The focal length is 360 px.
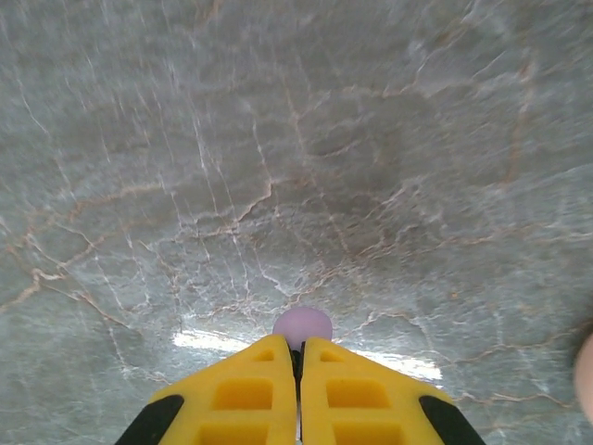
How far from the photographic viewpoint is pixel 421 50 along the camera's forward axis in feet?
0.372

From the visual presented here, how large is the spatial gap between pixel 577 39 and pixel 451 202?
59mm

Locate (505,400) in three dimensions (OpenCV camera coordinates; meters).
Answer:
(0.073, 0.064, 0.127)

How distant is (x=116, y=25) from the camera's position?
12.6 centimetres

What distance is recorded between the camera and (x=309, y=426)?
5.6 centimetres

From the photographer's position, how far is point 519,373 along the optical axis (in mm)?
125

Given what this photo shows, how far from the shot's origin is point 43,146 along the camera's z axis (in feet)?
0.454

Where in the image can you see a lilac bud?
(302, 325)

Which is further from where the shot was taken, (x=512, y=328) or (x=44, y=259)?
(x=44, y=259)

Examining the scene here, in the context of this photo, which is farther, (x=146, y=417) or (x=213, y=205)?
(x=213, y=205)

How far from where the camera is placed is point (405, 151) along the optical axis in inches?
4.68

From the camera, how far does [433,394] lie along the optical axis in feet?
0.211

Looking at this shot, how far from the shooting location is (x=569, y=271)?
0.385ft

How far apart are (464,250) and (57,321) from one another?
16.3cm

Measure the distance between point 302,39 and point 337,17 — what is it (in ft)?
0.043

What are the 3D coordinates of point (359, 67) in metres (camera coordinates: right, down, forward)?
(0.019, -0.049, 0.117)

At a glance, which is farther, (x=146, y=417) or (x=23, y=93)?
(x=23, y=93)
